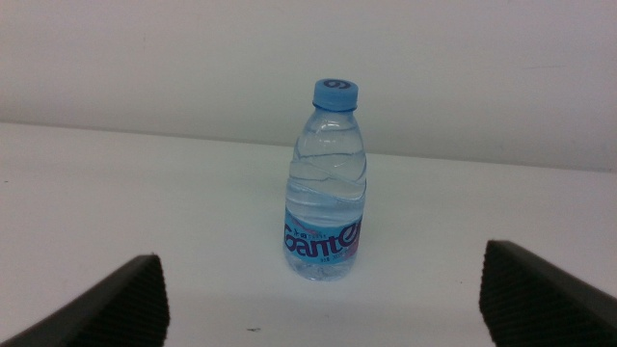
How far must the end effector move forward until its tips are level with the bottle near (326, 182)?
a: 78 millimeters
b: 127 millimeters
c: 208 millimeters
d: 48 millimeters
c
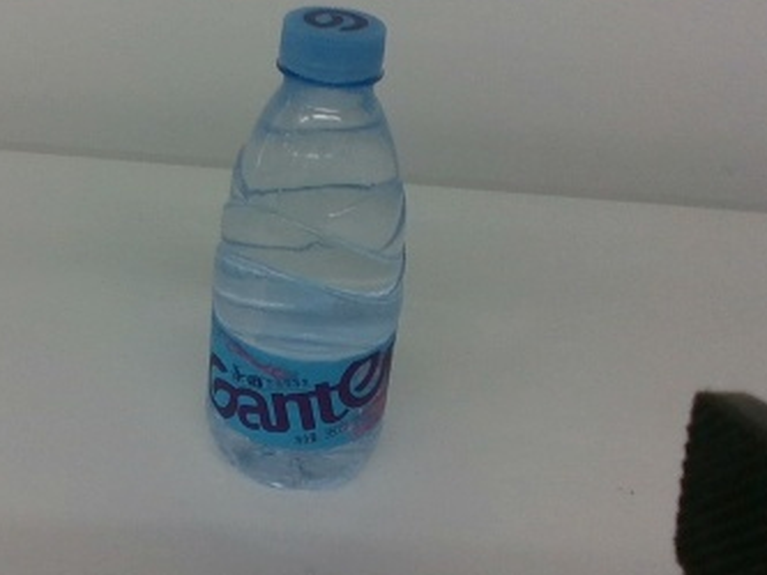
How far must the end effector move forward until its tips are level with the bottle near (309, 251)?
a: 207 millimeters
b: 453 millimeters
a
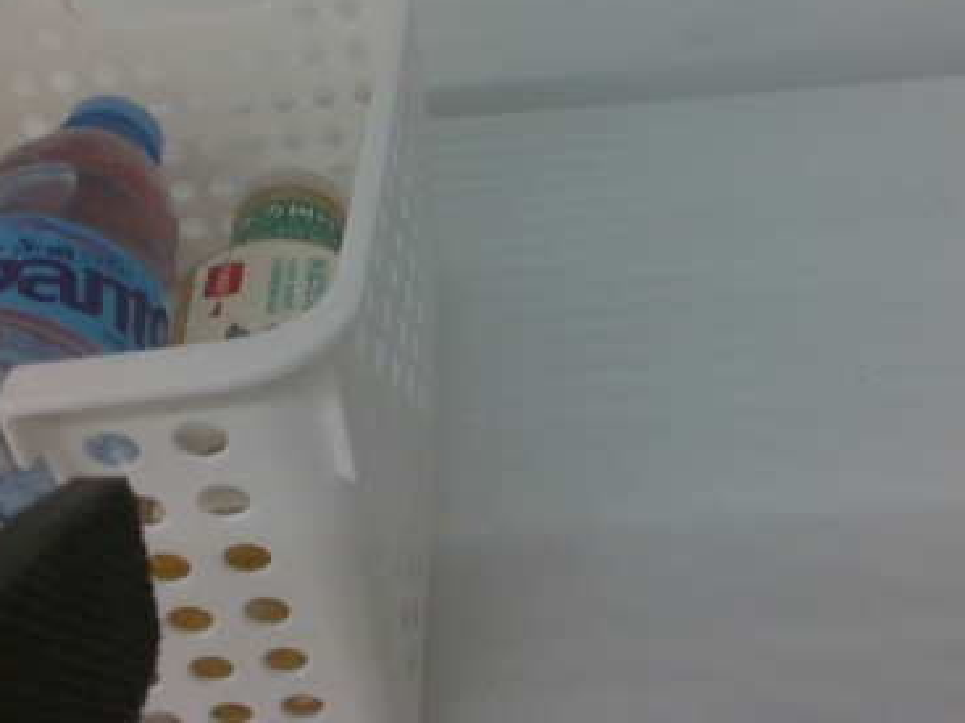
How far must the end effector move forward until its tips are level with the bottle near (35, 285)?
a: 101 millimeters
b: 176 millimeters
b
